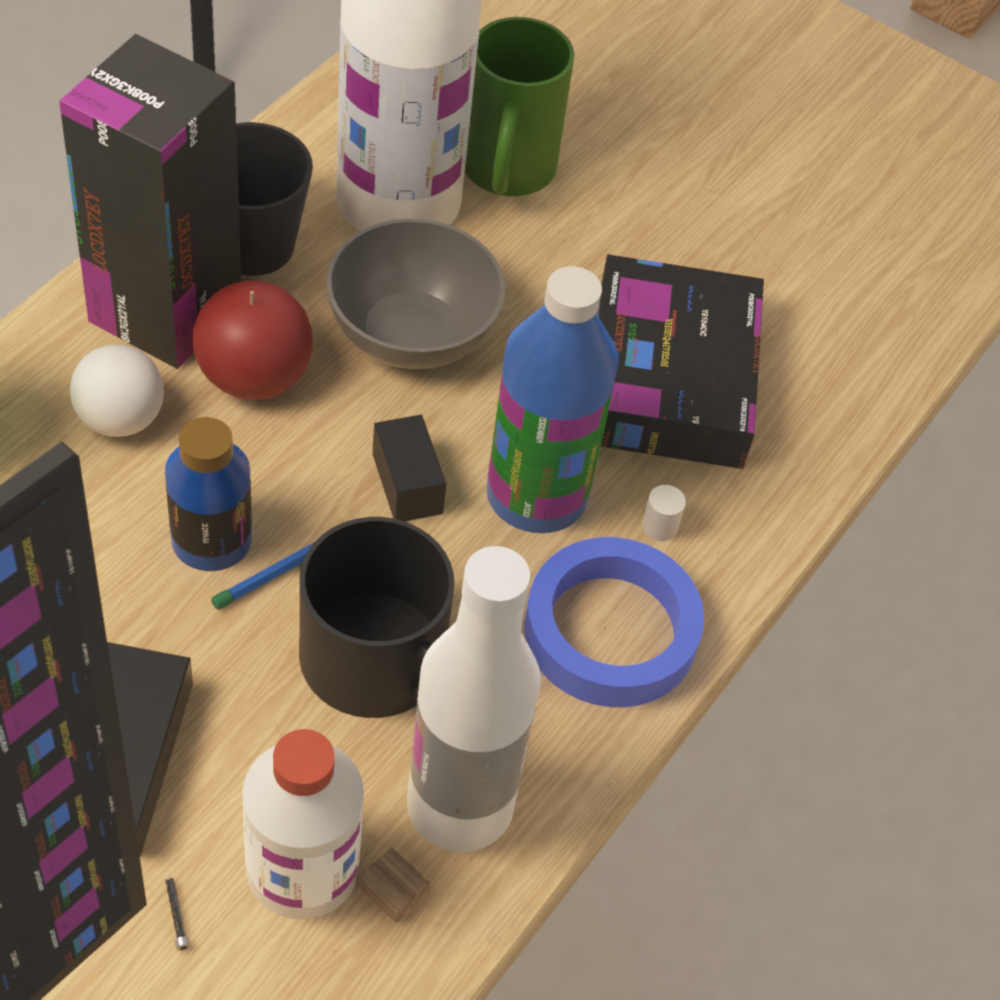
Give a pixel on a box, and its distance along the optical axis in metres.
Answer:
(682, 360), 1.200 metres

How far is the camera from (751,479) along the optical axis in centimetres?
119.6

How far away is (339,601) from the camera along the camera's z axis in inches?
43.68

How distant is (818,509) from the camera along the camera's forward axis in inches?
46.72

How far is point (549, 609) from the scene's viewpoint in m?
1.096

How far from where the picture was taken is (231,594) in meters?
1.101

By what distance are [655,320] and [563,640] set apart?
0.812ft

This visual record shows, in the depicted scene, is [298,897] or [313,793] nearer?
[313,793]

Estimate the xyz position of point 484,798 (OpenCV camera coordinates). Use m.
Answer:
(-0.008, 0.156, 0.977)

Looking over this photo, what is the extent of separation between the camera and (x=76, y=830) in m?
0.730

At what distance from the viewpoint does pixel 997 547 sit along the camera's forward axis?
7.145 ft

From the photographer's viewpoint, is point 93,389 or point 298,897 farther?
point 93,389

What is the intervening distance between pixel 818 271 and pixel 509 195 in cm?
22.3

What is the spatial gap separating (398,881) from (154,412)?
0.338 metres

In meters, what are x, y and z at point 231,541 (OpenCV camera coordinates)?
(-0.158, 0.024, 1.101)

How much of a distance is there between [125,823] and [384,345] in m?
0.475

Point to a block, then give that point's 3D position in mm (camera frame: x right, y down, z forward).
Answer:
(393, 885), at (-57, 205, 997)

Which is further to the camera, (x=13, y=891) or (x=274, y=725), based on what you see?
(x=274, y=725)

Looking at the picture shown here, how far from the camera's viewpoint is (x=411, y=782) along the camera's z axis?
1.009m
